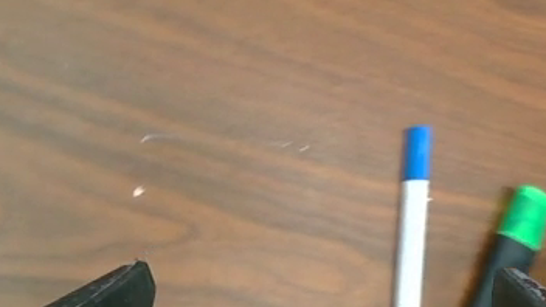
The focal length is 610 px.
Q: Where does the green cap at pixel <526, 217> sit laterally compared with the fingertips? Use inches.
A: Centering the tool tip on the green cap at pixel <526, 217> calls for a sideways translation of 4.3 inches to the right.
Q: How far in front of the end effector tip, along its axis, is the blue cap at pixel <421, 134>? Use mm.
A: The axial distance from the jaws to the blue cap at pixel <421, 134> is 163 millimeters.
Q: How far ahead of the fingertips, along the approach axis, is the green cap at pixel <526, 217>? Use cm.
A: The axial distance from the jaws to the green cap at pixel <526, 217> is 13.5 centimeters.
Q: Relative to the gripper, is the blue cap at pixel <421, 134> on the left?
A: no
